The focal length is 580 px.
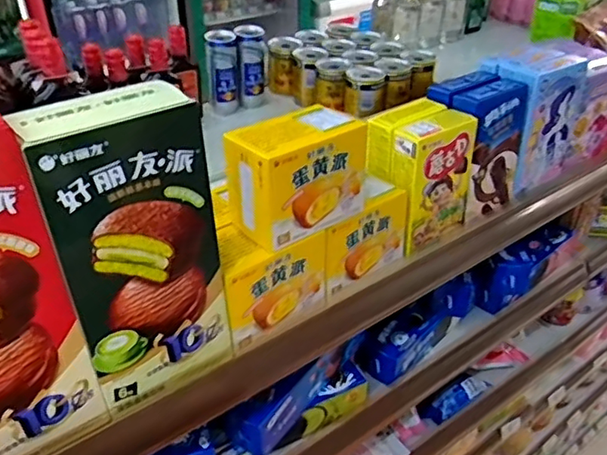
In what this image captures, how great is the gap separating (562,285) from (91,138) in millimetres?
845

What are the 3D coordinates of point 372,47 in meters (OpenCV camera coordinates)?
(0.127, -0.329, 1.078)

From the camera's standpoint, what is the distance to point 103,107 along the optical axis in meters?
0.365

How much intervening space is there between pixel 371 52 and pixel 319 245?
2.125 feet

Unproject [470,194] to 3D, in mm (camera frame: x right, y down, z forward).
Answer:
(188, -37, 654)

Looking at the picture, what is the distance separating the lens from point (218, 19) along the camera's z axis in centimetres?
275.6

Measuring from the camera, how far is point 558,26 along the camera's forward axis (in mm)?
869

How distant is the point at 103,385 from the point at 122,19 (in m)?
2.250

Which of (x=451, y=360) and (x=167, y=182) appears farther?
(x=451, y=360)

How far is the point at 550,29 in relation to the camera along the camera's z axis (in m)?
0.883

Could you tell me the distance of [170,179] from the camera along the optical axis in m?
0.389

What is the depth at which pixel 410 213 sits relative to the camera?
59.5 centimetres

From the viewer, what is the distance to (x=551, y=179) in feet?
2.454

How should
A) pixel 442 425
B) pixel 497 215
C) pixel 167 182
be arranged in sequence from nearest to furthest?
1. pixel 167 182
2. pixel 497 215
3. pixel 442 425

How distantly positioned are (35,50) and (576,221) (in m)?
0.842

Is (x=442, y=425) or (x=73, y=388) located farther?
(x=442, y=425)

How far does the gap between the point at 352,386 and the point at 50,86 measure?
1.746 ft

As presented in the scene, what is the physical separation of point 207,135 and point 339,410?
57.7 cm

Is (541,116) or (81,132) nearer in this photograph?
(81,132)

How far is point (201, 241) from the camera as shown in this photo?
425 millimetres

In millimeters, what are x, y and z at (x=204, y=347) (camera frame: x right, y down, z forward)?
(-81, 98, 469)

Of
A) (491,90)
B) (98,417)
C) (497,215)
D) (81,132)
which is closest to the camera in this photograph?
(81,132)

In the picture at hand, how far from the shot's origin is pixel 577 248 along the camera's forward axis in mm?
963
